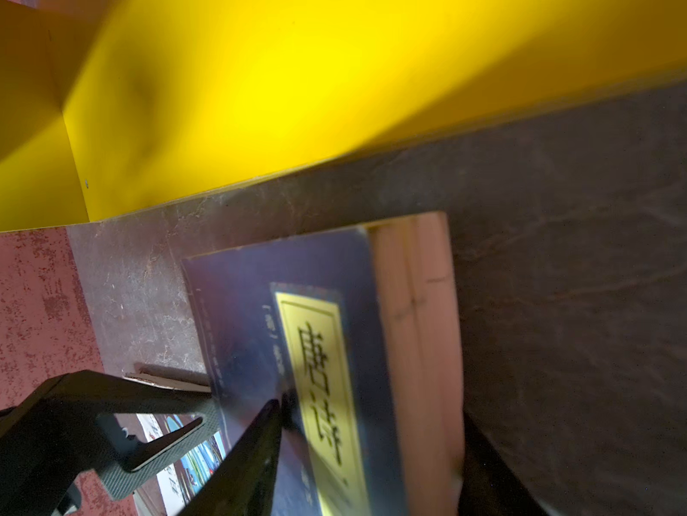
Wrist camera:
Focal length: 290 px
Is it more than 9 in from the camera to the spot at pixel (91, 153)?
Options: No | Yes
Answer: Yes
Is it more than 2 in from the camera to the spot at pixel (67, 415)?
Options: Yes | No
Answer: Yes
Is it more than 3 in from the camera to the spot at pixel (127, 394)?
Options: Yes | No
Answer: Yes
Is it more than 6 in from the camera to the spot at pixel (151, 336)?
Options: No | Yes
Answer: Yes
